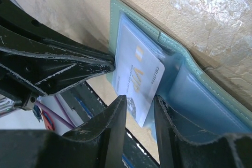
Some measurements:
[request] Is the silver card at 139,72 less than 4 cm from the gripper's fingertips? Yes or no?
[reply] yes
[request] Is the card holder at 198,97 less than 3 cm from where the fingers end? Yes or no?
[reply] no
